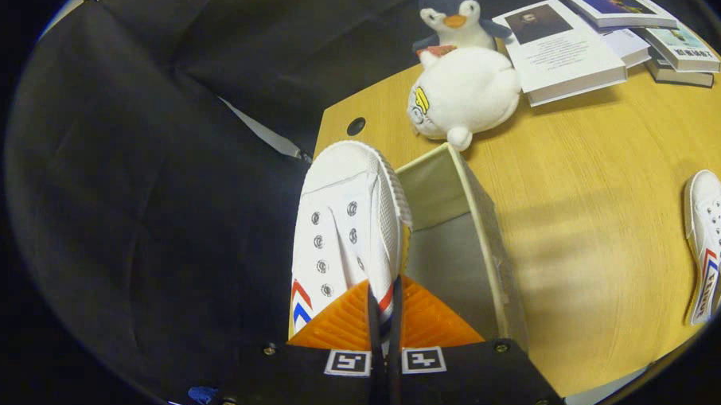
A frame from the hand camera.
As the crow flies, the penguin plush at (456, 17) to the white plush toy at (465, 93) is fifteen centimetres.
Taking depth into account, the point at (456, 183) and the wooden table at (608, 200) are twenty-one centimetres apart.
The range from the camera to the wooden table at (608, 200) is twenty-one centimetres.
For the white plush toy at (465, 93) versus the point at (282, 213), closer to the camera is the white plush toy at (465, 93).
